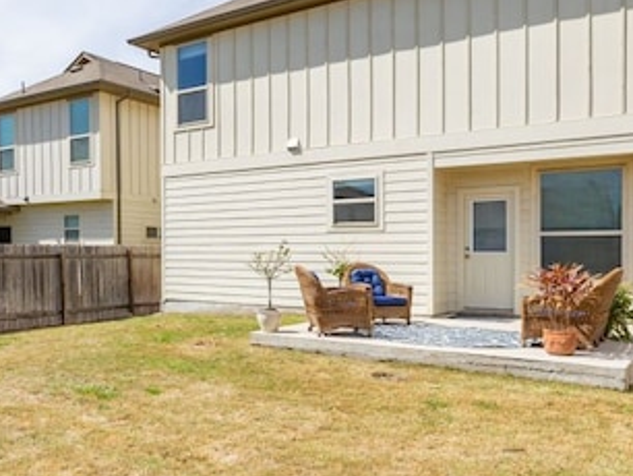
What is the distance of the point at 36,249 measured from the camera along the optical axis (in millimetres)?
11586

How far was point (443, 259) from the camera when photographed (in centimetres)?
1111

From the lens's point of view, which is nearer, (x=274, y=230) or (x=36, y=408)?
(x=36, y=408)

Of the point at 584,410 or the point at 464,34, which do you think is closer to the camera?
the point at 584,410

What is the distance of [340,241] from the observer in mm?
11550

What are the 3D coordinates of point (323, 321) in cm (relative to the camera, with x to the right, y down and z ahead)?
(4, 111, 864)

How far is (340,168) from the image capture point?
11515 millimetres

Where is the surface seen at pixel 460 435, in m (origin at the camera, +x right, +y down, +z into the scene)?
(1.05, 1.52, 5.23)

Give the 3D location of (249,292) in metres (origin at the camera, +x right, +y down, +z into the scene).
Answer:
(-1.36, 1.08, 12.52)

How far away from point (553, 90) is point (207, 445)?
7.64 m

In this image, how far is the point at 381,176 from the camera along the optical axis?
36.5 feet

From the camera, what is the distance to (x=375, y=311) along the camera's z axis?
9.47 m

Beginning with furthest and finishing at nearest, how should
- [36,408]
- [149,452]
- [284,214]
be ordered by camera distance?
[284,214] → [36,408] → [149,452]

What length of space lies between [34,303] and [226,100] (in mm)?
5478

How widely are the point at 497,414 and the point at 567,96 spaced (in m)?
5.71

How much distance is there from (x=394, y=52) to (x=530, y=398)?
6.47 metres

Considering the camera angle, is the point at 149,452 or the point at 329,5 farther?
the point at 329,5

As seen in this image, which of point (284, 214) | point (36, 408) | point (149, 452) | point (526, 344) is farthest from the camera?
point (284, 214)

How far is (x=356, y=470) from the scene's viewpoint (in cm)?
434

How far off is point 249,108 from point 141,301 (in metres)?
5.01

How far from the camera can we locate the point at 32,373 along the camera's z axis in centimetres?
701

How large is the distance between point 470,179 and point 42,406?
7.88 meters

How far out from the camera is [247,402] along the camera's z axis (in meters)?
6.00
